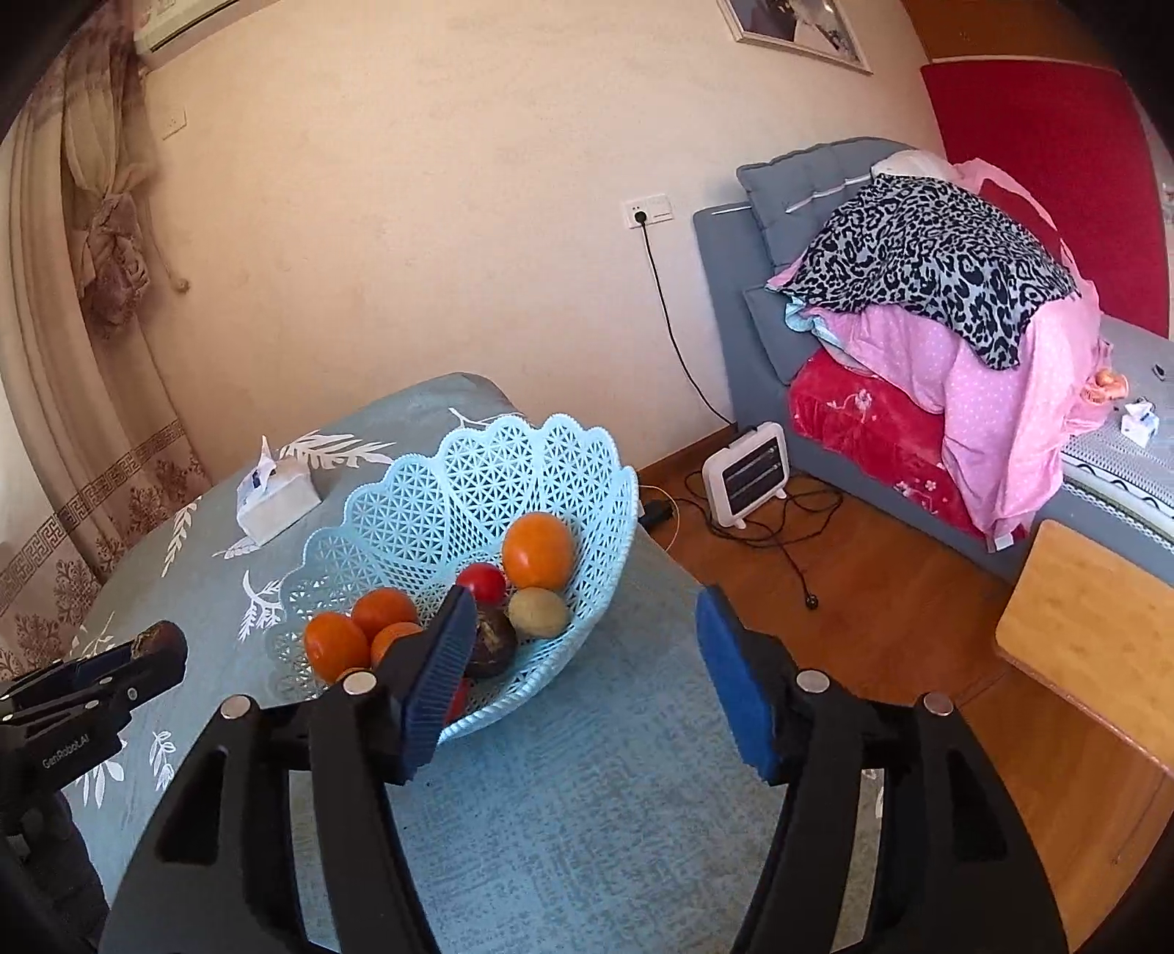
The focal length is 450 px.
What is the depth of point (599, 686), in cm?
17.5
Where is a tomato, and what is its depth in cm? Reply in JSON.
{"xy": [483, 577], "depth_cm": 22.5}
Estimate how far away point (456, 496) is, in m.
0.29
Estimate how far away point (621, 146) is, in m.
1.12
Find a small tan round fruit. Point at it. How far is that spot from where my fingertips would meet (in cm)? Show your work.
Where the fingertips would meet: at (584, 607), depth ≈ 12.9 cm
Small tan round fruit: at (540, 614), depth ≈ 19.7 cm
Forward = object depth - fingertip depth = 19.7 - 12.9 = 6.8 cm
Right of the fingertips ≈ -1.9 cm
Down from the fingertips ≈ 2.3 cm
Straight-line distance = √(forward² + right² + down²) = √(6.8² + (-1.9)² + 2.3²) = 7.4 cm
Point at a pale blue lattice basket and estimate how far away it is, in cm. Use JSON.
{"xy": [438, 514], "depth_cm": 29.4}
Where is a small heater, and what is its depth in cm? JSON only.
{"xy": [743, 475], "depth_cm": 126.5}
